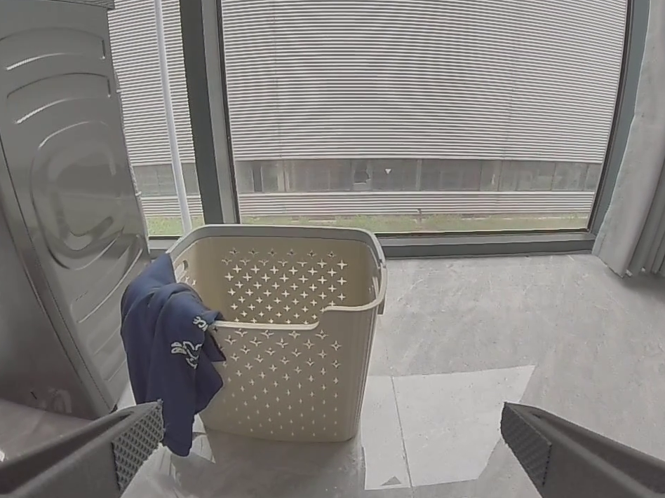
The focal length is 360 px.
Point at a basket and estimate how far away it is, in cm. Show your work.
Position in the image: (300, 293)
Edges: (274, 440), (278, 226)
Apparent size = √((278 − 274)² + (440 − 226)²) = 214 px
True size ≈ 41.5 cm
Depth = focal length × true size / apparent size = 360 × 41.5 / 214 = 69.8 cm
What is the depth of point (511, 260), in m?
1.243
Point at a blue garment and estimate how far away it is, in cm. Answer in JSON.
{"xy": [164, 320], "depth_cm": 47.8}
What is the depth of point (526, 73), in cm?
107.5
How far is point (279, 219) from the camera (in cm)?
129.7
